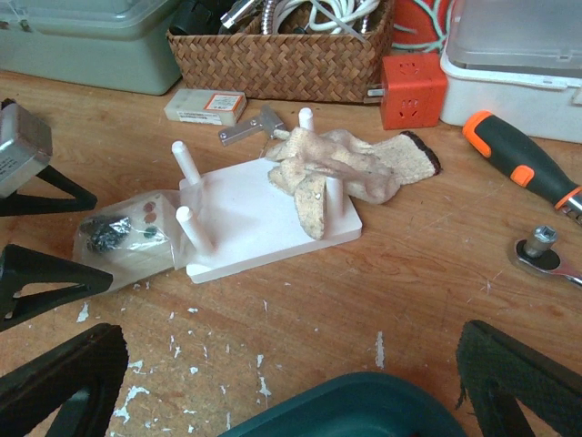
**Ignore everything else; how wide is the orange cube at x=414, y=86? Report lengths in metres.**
0.063 m.

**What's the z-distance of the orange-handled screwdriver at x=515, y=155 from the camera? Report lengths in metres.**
0.322 m.

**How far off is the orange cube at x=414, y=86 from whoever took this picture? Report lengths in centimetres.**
35.8 cm.

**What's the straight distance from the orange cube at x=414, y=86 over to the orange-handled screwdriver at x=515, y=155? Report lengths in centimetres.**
11.6 cm.

